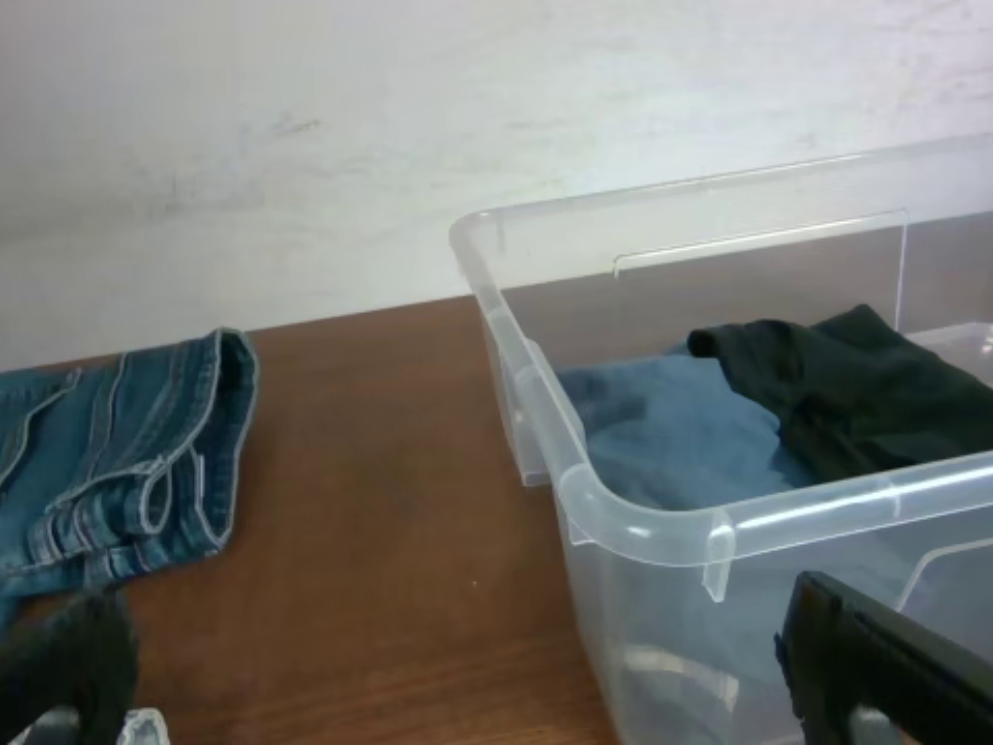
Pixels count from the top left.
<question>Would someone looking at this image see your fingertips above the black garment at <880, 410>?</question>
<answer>no</answer>
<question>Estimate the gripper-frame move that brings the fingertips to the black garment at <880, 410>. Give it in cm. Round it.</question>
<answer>20 centimetres to the right; 9 centimetres down; 21 centimetres forward</answer>
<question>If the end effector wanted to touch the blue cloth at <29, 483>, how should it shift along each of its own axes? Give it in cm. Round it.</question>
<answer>24 centimetres to the left; 14 centimetres down; 23 centimetres forward</answer>
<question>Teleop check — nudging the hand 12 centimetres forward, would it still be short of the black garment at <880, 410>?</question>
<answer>yes</answer>
